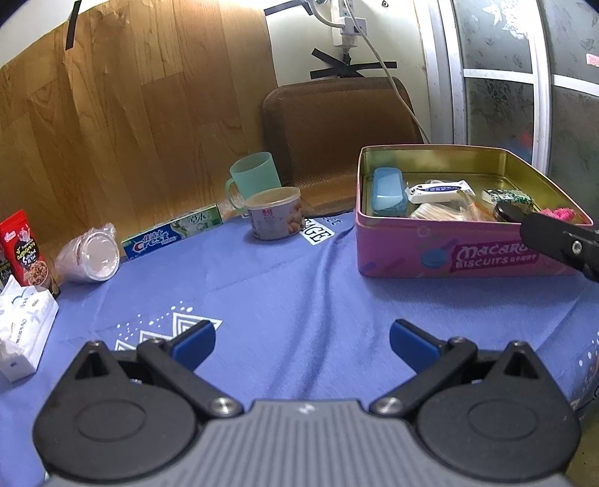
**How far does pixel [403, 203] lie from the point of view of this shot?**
Pixel [403, 203] sits about 360 millimetres away.

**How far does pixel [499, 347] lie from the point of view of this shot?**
Pixel [499, 347] sits about 183 millimetres away.

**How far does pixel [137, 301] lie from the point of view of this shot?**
Pixel [137, 301] sits about 321 millimetres away.

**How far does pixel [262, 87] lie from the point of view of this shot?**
Pixel [262, 87] sits about 475 millimetres away.

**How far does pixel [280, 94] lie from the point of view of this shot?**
Pixel [280, 94] sits about 483 millimetres away.

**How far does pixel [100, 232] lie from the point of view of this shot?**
Pixel [100, 232] sits about 386 millimetres away.

